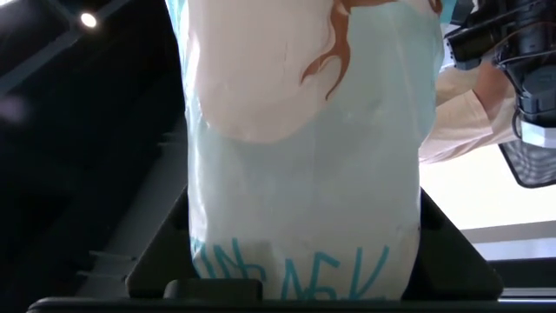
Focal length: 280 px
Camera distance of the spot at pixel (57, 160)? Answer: As far as I can tell, the spot at pixel (57, 160) is 2.95 meters from the camera.
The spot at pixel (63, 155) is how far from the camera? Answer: Measured from the camera, the spot at pixel (63, 155) is 3.00 meters away.
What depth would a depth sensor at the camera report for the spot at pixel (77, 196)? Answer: The estimated depth of the spot at pixel (77, 196) from the camera is 3.06 meters.
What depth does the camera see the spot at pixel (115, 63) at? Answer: In this image, the depth of the spot at pixel (115, 63) is roughly 3.50 meters.
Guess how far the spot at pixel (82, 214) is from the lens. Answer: The spot at pixel (82, 214) lies at roughly 3.03 meters from the camera.
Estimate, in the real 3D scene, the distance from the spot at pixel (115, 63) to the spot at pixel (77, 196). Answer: The vector from the spot at pixel (115, 63) to the spot at pixel (77, 196) has a length of 1.64 meters.
